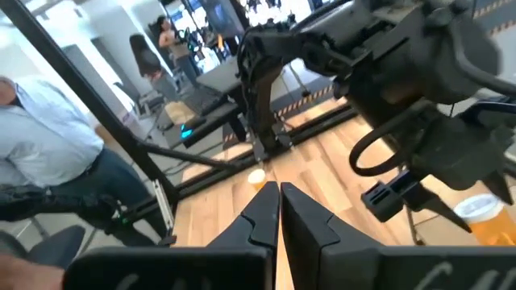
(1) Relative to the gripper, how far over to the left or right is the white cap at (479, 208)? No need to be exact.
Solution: 25 centimetres to the right.
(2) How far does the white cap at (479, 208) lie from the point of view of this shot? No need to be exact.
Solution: 30 centimetres.
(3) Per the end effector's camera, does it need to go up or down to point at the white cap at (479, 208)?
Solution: Down.
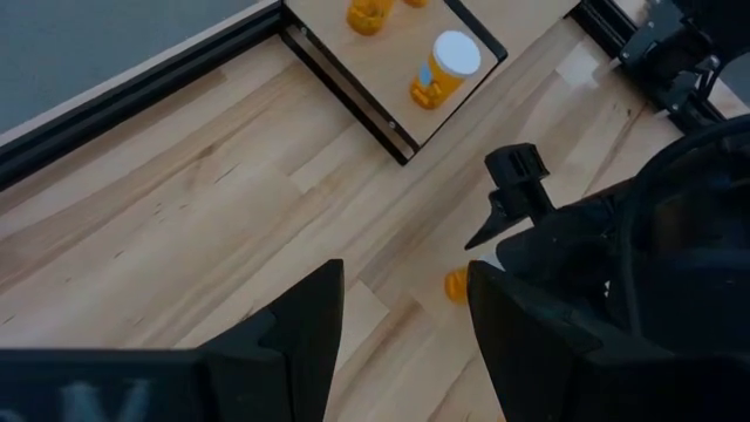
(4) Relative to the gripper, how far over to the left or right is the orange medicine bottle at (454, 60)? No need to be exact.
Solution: 6 centimetres to the right.
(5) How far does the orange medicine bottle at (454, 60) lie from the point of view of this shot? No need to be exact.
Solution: 33 centimetres.
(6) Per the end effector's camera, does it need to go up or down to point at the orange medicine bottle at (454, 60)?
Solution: Up.
